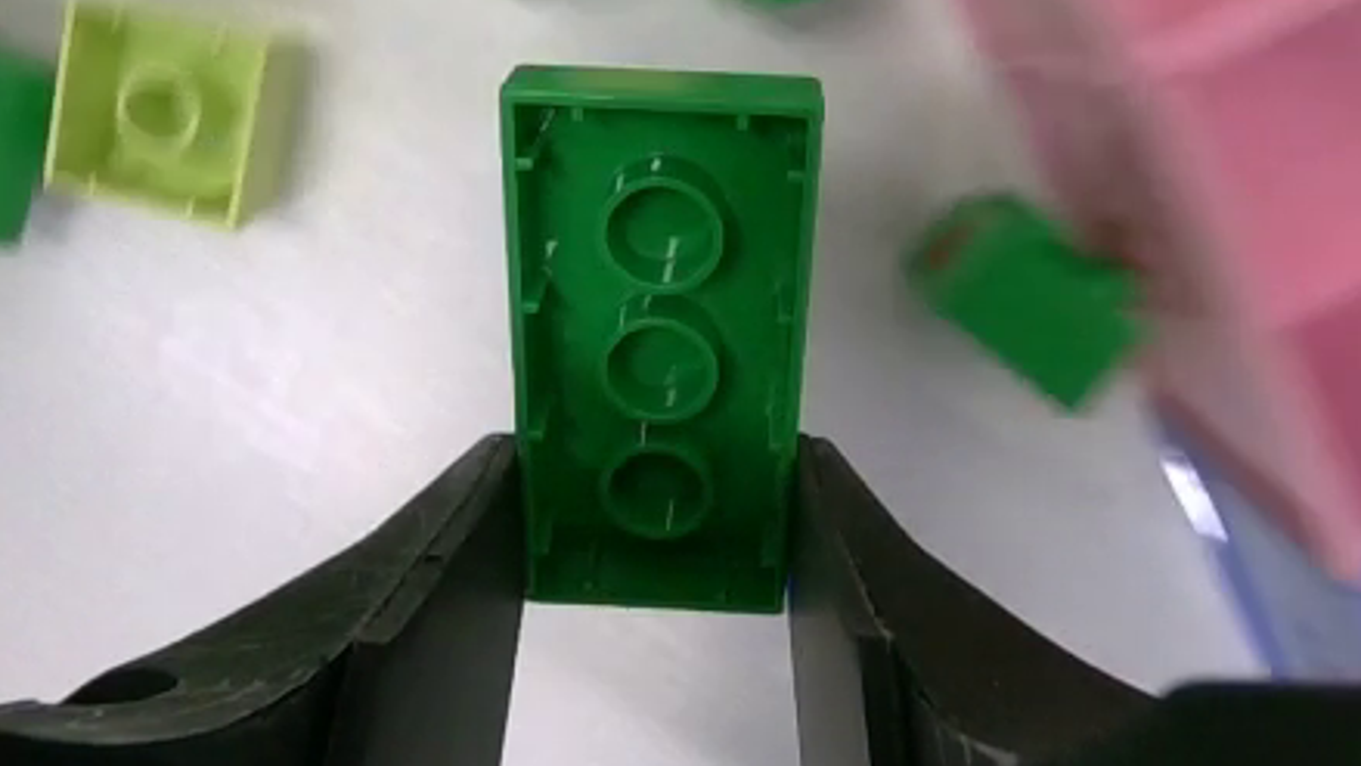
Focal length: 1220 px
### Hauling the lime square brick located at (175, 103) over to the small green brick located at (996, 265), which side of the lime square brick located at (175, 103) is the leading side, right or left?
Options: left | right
right

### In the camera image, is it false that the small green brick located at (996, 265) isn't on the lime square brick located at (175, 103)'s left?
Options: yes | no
no

